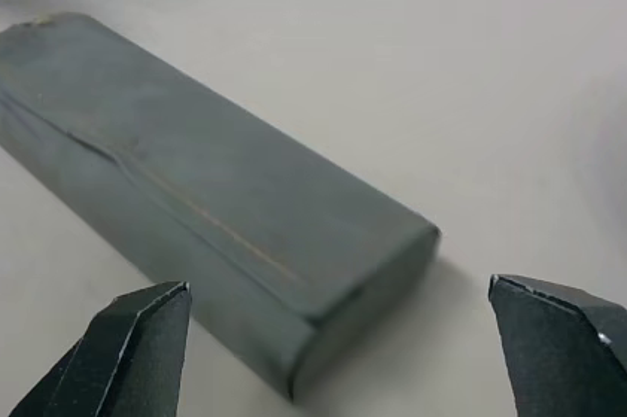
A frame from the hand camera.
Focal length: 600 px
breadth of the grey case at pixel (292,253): 54 mm
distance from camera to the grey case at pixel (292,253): 137 mm
